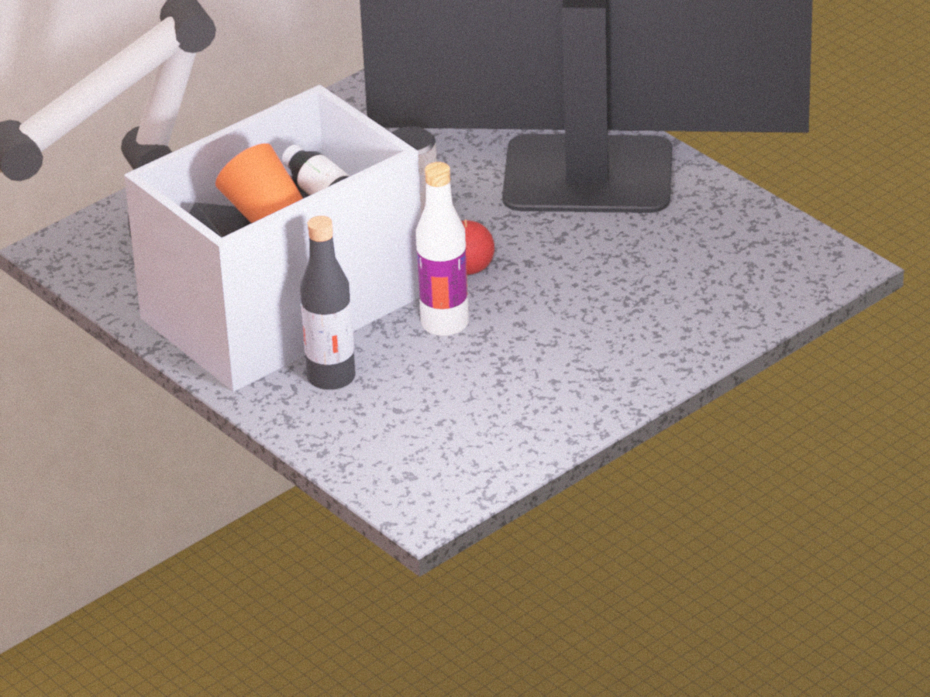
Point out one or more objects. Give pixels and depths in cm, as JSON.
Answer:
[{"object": "cup", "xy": [257, 183], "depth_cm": 428.0}]

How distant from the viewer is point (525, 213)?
4.587 metres

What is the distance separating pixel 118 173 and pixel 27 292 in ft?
0.696

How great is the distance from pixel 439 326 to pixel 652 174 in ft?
1.401

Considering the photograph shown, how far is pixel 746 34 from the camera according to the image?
4.493m

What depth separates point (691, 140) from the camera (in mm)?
6285

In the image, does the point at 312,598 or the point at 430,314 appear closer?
the point at 430,314

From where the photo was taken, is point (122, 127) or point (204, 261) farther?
point (122, 127)

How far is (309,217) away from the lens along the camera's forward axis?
13.947 ft

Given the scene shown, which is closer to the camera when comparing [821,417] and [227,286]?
[227,286]

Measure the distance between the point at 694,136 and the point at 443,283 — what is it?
2.030 metres

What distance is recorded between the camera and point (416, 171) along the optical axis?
4.335 m

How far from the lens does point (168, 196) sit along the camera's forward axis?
435.0 cm

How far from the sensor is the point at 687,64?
452.7cm

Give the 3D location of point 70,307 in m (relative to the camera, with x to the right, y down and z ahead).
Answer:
(-0.502, -0.052, 4.469)

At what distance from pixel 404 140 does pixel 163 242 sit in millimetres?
390

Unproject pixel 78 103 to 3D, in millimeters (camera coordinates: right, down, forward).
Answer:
(-476, -302, 4325)

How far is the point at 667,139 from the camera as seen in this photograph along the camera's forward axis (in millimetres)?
4693
